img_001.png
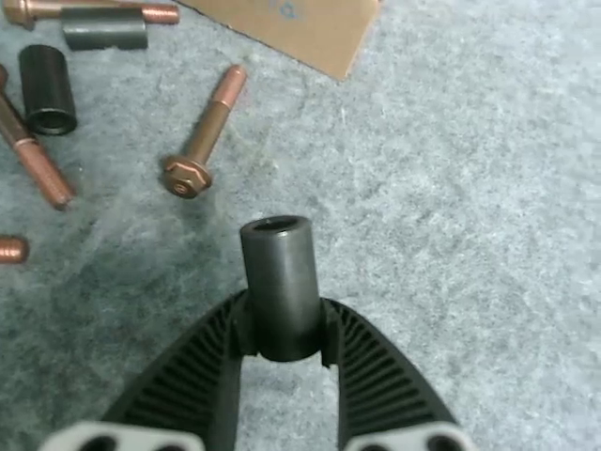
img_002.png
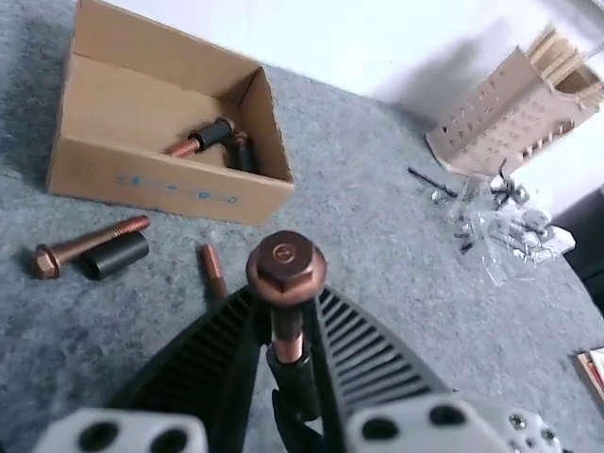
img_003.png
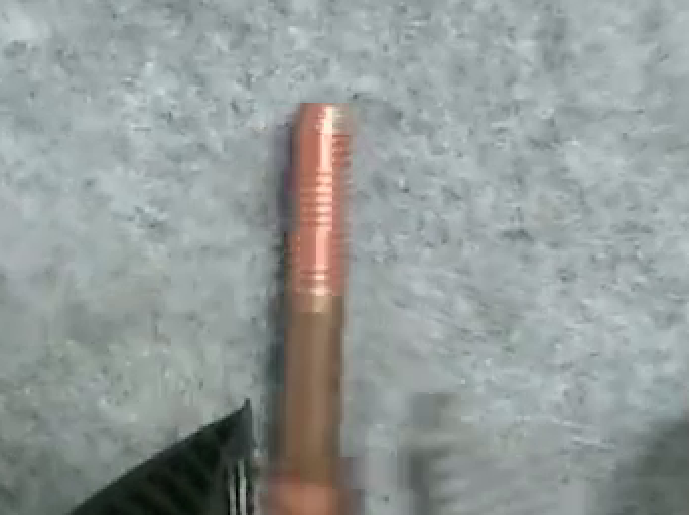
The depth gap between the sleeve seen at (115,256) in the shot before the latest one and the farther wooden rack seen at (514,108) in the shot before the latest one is 10.3 in.
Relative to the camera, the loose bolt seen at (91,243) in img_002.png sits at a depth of 9.7 in.
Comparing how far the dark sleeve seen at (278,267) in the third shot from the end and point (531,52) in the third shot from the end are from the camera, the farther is point (531,52) in the third shot from the end.
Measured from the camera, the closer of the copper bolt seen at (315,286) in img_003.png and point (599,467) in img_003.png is the copper bolt seen at (315,286) in img_003.png.
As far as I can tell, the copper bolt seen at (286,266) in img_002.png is 4.4 in from the camera.
